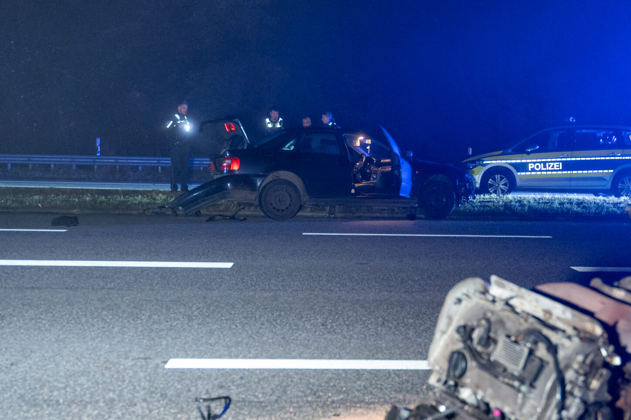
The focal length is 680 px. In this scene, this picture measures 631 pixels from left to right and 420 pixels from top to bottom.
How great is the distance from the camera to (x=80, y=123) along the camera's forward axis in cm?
3344

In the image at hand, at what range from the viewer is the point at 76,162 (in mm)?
23487

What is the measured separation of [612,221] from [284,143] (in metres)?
5.76

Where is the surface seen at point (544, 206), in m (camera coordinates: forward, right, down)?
(13.22, 4.53, -0.08)

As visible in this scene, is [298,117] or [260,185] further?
[298,117]

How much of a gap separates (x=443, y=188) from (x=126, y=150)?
2158cm

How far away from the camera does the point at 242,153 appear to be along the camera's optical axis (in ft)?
37.6

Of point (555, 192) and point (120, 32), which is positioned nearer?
point (555, 192)

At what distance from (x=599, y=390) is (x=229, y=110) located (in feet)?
98.1

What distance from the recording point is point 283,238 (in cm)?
933

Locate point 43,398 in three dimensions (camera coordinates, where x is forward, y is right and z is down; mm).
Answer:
(4032, -1554, 1080)

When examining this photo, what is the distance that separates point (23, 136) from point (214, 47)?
9.87 m

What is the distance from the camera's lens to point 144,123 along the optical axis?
3268 cm

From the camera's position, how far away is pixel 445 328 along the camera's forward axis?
2796 millimetres

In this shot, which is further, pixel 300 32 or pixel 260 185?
pixel 300 32

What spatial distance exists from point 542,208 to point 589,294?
1049 centimetres

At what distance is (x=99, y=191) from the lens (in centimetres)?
1457

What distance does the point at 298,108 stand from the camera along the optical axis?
33.2 metres

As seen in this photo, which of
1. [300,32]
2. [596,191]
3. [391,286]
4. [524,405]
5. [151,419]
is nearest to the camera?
[524,405]

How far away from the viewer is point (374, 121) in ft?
121

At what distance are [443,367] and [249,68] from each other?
29.8m

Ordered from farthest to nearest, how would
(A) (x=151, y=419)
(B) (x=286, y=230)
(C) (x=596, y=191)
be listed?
(C) (x=596, y=191) > (B) (x=286, y=230) > (A) (x=151, y=419)

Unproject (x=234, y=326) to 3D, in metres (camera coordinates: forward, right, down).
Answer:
(5.32, -0.62, 0.90)
